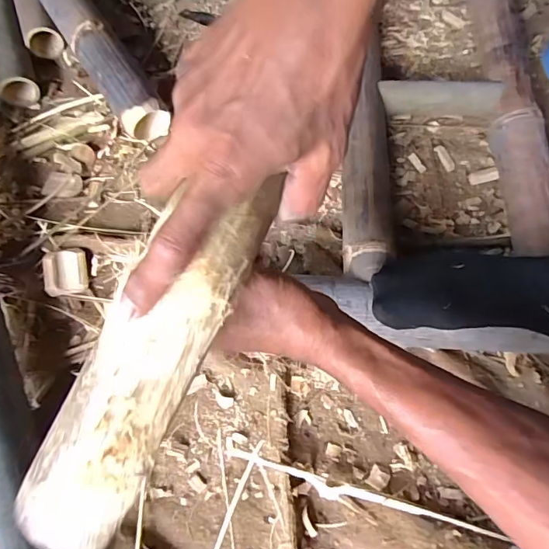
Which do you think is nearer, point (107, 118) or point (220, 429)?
point (220, 429)

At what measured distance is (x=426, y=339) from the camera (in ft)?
1.602

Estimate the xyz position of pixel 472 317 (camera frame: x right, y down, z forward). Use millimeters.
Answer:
(187, 40, 445)

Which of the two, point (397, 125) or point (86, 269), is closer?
point (86, 269)

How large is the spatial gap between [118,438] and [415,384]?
0.186m

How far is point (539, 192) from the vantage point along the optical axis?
1.768ft

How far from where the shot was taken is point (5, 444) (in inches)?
16.97

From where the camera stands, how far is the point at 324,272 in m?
0.563

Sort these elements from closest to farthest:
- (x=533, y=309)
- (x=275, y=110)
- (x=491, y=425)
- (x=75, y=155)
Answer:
(x=275, y=110), (x=491, y=425), (x=533, y=309), (x=75, y=155)

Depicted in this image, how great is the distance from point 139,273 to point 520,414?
245 millimetres

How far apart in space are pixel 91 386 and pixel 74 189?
1.397 feet

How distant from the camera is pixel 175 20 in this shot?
28.48 inches

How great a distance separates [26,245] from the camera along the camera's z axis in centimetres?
55.4

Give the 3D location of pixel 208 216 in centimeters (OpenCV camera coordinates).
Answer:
(-3.3, -2.9, 21.9)

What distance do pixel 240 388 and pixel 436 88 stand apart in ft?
1.513

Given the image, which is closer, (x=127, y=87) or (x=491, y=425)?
(x=491, y=425)

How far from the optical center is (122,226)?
58.6 cm

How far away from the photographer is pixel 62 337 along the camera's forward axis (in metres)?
0.541

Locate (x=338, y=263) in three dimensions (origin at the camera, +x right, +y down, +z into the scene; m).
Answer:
(0.079, -0.014, 0.566)

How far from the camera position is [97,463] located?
0.239 m

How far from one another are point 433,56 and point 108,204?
21.12 inches

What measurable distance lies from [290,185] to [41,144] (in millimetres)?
526

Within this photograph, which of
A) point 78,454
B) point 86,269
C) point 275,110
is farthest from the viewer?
point 86,269
